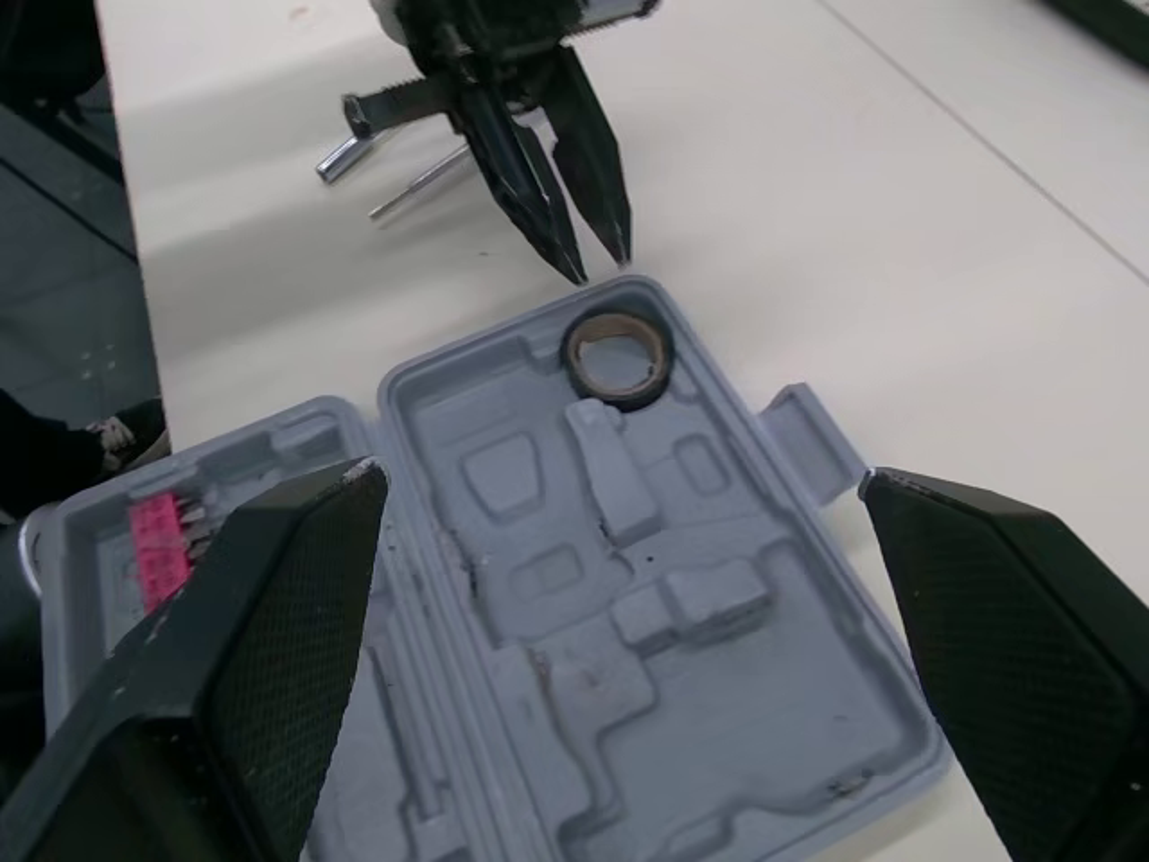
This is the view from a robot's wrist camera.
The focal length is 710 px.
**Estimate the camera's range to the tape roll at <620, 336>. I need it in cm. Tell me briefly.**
Looking through the camera, the tape roll at <620, 336> is about 27.9 centimetres away.

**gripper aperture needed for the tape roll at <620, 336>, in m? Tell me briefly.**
Width-wise, the tape roll at <620, 336> comes in at 0.040 metres.

